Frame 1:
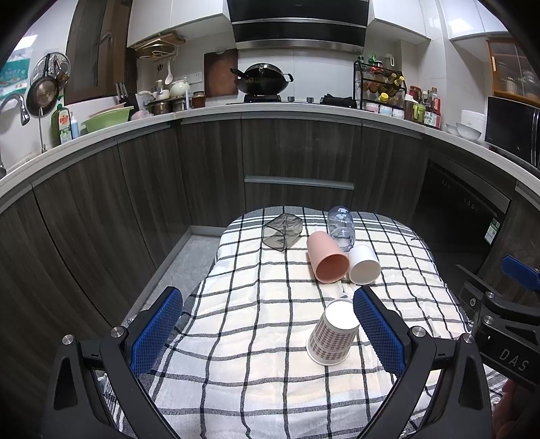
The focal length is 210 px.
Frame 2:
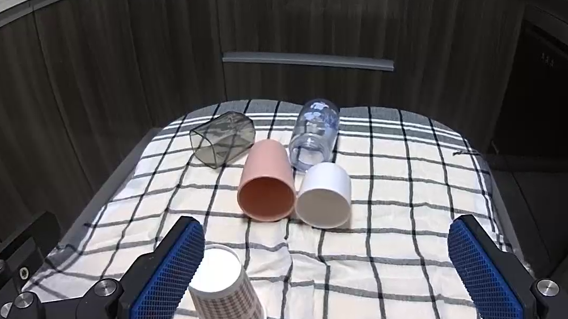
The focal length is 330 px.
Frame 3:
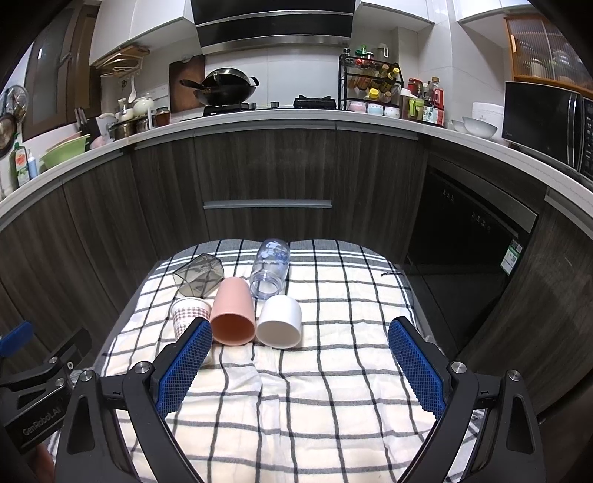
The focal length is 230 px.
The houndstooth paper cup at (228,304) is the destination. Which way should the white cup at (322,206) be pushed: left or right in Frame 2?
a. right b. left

b

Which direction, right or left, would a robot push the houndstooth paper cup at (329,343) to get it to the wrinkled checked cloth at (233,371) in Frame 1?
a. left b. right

a

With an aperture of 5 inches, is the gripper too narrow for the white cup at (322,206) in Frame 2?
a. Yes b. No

b

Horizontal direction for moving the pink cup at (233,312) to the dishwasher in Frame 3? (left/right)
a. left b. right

b

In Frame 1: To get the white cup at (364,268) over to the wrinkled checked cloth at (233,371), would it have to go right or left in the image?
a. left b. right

a

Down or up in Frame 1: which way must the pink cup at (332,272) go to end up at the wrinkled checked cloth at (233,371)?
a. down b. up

a

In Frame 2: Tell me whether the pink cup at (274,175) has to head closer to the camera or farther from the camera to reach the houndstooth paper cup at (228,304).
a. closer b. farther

a

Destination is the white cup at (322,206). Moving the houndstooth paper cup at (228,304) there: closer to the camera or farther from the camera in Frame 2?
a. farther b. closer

a

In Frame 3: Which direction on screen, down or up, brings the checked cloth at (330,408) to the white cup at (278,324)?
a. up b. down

a

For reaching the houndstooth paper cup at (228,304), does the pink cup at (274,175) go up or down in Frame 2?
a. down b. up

a

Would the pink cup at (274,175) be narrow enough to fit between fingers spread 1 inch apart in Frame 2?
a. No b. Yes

a

